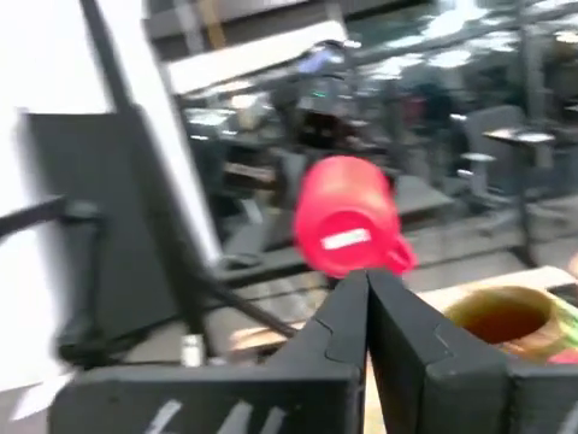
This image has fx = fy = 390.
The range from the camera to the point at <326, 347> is 0.2 feet.
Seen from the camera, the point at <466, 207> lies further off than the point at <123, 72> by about 9.6 feet.
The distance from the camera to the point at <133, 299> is 10.4 feet.
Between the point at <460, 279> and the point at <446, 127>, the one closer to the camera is the point at <460, 279>.
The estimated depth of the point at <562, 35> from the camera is 10.4 feet.
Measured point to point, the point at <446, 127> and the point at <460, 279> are 5.2 feet apart.
